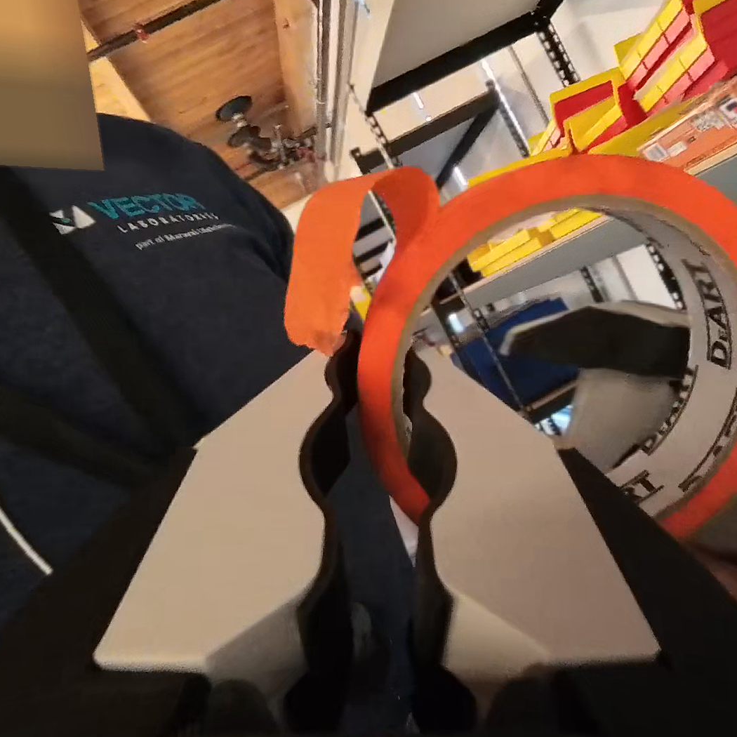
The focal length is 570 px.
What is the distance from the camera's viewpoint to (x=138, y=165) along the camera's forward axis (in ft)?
0.94

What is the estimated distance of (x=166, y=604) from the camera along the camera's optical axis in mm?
70

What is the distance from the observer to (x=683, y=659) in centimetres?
6.1

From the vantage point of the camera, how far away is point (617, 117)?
3.783 feet

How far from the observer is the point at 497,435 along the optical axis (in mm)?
96

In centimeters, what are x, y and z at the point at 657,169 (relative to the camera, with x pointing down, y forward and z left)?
(-3.8, 11.0, -5.7)

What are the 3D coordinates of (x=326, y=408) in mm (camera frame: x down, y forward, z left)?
(8, 104, 7)

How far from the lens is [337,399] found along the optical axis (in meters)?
0.11

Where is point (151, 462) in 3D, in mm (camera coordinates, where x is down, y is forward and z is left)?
(32, 191, 72)

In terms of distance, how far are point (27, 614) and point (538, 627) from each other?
62 mm

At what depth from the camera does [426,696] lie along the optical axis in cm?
20.0

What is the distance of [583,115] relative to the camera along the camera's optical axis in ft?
4.42

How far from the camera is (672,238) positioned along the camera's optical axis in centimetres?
12.2
